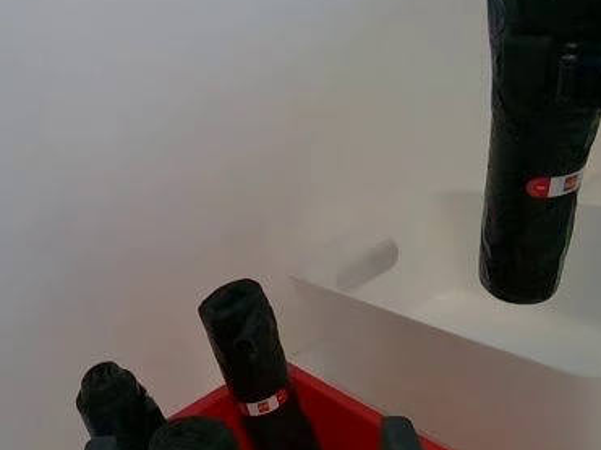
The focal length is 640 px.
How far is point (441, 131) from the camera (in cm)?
67.5
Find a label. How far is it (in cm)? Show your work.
Position in the image: (538, 186)
Opposite edges: (527, 190), (580, 181)
Apparent span = √((580 − 527)² + (190 − 181)²) = 54 px
Physical span ≈ 2.3 cm
Distance = focal length × physical span ÷ apparent span = 640 × 2.3 ÷ 54 = 27.3 cm
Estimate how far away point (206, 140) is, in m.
0.55
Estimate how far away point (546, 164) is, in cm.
25.9
